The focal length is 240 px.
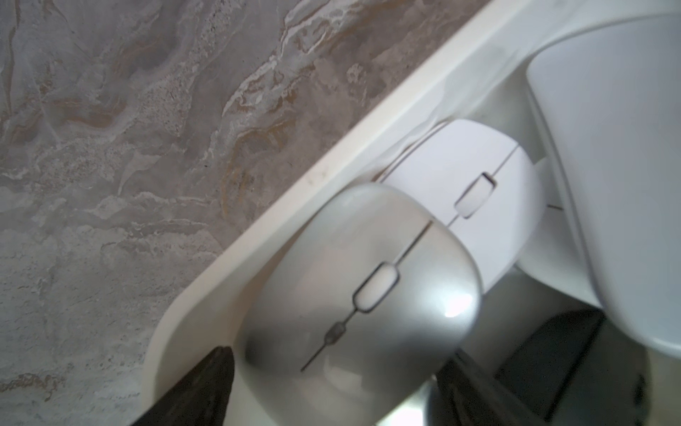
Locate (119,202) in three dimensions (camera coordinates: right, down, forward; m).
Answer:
(-0.135, -0.009, 0.150)

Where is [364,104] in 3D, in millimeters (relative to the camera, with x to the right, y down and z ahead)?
(15, -53, 120)

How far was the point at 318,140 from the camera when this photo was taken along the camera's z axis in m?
0.125

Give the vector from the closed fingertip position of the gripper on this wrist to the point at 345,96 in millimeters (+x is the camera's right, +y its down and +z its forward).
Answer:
(5, -108, 26)

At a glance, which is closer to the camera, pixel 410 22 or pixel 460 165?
pixel 460 165

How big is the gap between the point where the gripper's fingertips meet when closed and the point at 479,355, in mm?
73

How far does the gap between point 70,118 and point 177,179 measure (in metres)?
0.085

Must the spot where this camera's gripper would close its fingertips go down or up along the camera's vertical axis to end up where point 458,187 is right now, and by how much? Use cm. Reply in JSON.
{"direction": "up", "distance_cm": 6.1}

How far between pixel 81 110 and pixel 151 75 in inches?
2.16

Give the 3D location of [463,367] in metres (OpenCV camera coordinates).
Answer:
(0.042, 0.046, 0.078)

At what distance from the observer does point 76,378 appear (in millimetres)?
165

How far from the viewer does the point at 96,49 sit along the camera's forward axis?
14.5 centimetres

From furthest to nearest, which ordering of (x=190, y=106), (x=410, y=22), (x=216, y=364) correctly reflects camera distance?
(x=190, y=106) → (x=410, y=22) → (x=216, y=364)

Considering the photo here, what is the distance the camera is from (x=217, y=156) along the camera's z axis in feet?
0.447

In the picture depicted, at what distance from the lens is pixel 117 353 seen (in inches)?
6.22

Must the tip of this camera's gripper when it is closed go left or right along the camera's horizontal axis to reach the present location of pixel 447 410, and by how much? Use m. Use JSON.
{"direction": "right", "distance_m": 0.041}

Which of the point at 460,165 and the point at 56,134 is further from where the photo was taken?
the point at 56,134

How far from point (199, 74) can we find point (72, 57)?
0.089m

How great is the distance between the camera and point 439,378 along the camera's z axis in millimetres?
90

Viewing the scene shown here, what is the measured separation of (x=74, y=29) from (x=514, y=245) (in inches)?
10.32

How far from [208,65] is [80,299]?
16.7cm

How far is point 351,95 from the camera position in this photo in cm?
12.1

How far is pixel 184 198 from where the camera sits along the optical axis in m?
0.142

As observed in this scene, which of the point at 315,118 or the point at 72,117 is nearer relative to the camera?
the point at 315,118

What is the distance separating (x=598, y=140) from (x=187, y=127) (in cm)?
18.1

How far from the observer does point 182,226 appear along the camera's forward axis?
14.3 cm

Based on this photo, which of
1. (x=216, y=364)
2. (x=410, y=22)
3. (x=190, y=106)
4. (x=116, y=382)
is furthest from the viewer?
(x=116, y=382)
